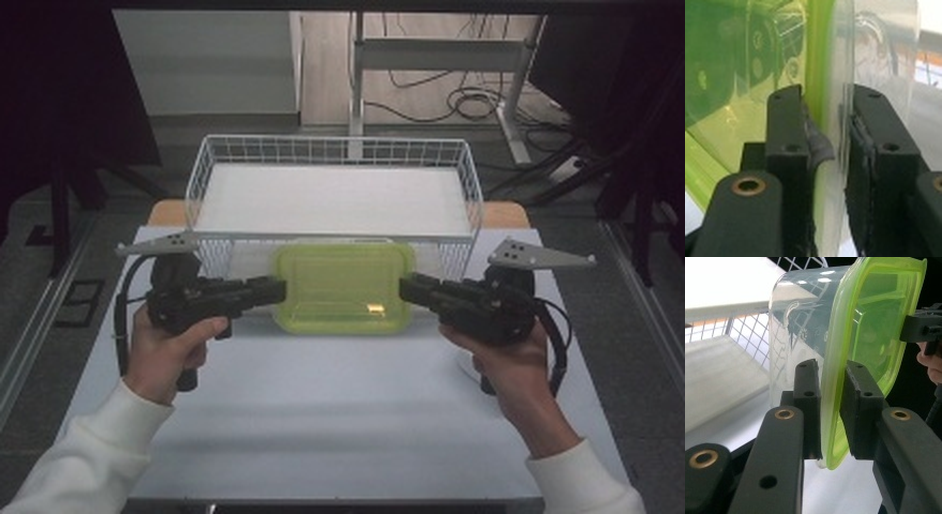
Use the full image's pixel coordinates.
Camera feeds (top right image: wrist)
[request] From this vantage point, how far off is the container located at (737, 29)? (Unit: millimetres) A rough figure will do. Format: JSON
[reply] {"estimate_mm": 165}
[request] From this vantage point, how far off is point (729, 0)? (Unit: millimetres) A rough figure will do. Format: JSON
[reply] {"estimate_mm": 160}
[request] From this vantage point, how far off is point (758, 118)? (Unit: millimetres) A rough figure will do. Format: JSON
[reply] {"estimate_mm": 183}
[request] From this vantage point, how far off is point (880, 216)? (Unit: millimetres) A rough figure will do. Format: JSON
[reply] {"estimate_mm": 78}
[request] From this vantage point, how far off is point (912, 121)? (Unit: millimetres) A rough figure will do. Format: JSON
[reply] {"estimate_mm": 470}
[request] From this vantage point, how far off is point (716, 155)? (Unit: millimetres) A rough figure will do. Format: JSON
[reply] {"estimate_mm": 197}
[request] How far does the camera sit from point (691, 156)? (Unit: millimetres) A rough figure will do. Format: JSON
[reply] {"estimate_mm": 197}
